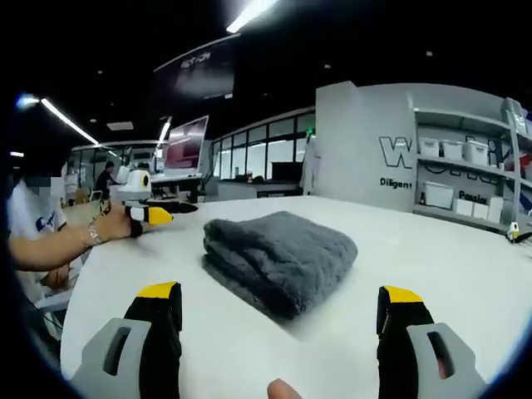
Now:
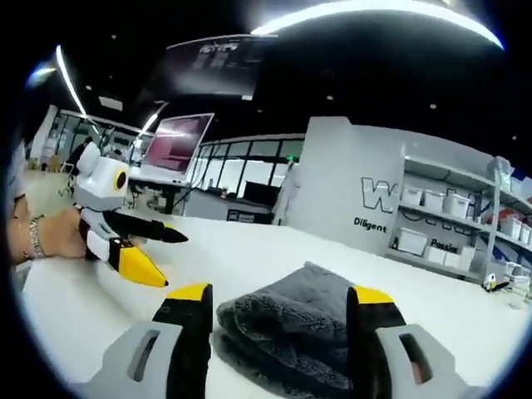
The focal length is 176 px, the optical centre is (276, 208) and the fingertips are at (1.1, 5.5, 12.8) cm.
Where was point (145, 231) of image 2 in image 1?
[168, 208]
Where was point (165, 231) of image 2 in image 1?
[181, 206]
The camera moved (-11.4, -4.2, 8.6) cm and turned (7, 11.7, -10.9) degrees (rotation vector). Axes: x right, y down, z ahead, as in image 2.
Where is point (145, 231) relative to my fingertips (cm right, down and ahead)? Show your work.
Match in image 1: (168, 208)
Lens distortion: too large to triangulate
Depth ~ 20.9 cm
Right of the camera ~ -19.6 cm
Down from the camera ~ 3.5 cm
Offset = (right, down, depth) - fingertips = (-19.6, 3.5, 20.9) - (1.1, 5.5, 12.8) = (-20.7, -2.0, 8.1) cm
Would the fingertips close on that exact spot? no
